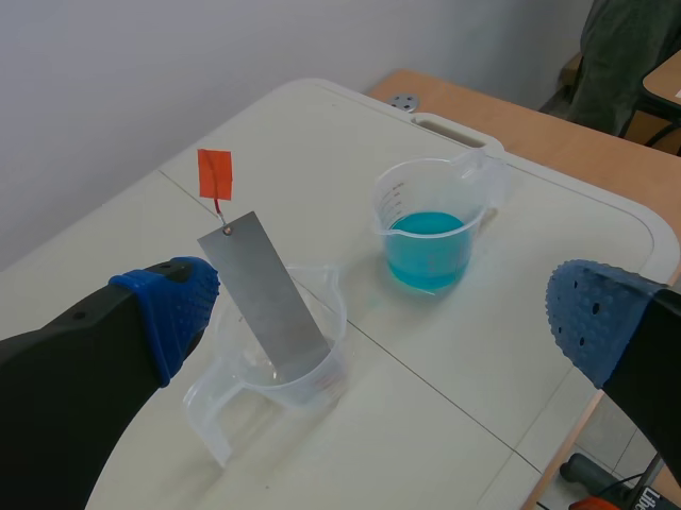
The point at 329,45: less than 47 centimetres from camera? No.
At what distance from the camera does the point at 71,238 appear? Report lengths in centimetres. 49.8 centimetres.
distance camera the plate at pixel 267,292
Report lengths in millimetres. 305 millimetres.
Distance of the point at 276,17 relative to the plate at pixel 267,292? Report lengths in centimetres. 62.8 centimetres.
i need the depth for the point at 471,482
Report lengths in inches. 11.0 inches.
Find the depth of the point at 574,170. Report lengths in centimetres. 74.2 centimetres.
